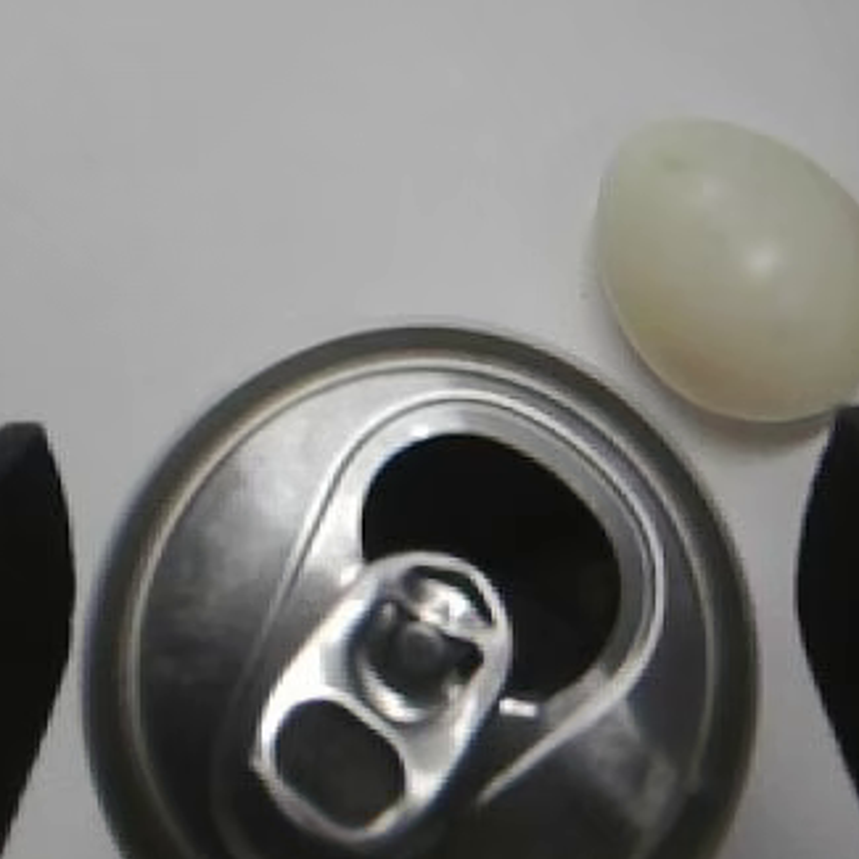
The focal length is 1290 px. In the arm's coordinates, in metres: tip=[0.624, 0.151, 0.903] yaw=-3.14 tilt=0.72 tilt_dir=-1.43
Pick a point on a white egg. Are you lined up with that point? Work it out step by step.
White egg: at (746, 265)
Where the gripper would land if lowered vertically: (509, 580)
Offset right in the image ≈ 0.042 m
Offset up in the image ≈ 0.048 m
Image right, in the arm's axes = (cos(yaw), sin(yaw)) = (cos(-3.14), sin(-3.14)) = (-1.000, -0.002)
Image up, in the arm's axes = (-sin(yaw), cos(yaw)) = (0.002, -1.000)
Move = offset right · image right + offset up · image up = 0.042 · (-1.000, -0.002) + 0.048 · (0.002, -1.000) = (-0.042, -0.048) m
Target = tip + move = (0.624, 0.151) + (-0.042, -0.048) = (0.582, 0.103) m
Distance to move = √((-0.042)² + (-0.048)²) = 0.064 m
Lined up (within 0.02 m)? 0.064 ≥ 0.02, so no
